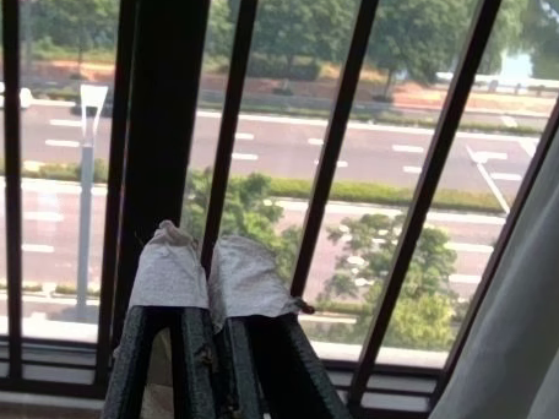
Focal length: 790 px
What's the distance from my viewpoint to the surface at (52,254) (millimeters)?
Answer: 1079 mm
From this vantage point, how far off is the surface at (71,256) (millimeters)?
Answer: 1090 mm
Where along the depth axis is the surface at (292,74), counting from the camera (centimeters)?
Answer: 95.8 cm
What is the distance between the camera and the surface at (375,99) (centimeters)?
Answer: 98.3 cm
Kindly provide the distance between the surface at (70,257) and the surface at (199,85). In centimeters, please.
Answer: 32.0 cm
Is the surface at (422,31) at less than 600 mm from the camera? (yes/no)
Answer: no
